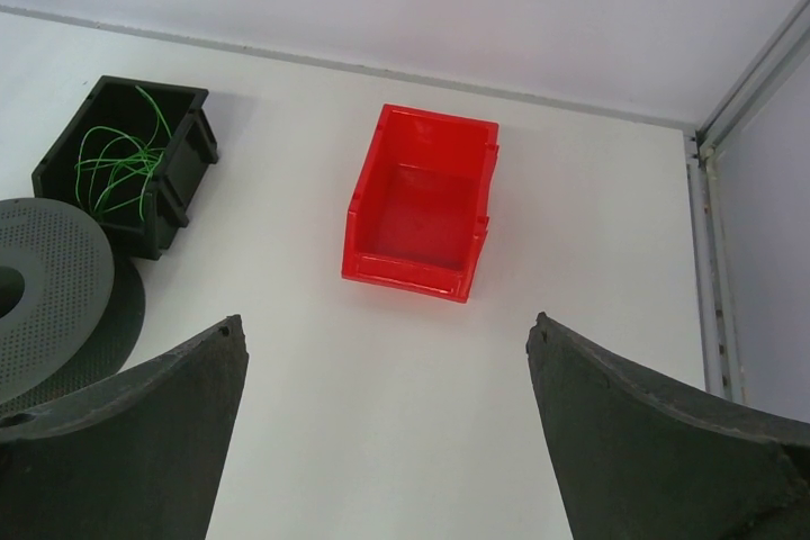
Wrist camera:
Question: gripper pushed 18 inches where it points... still short of the red bin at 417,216? (yes/no)
Answer: no

Question: gripper pushed 10 inches where it points... still short of the black perforated spool at 12,263? (yes/no)
Answer: no

Question: What lateral offset separates the black perforated spool at 12,263 from the gripper's fingertips? [inches] Round it. Use signs: + is right.
Answer: -13

Question: Could you tell me how far to the left or right the red bin is from the fingers? [inches] Round it. Use signs: + is right.
Answer: +1

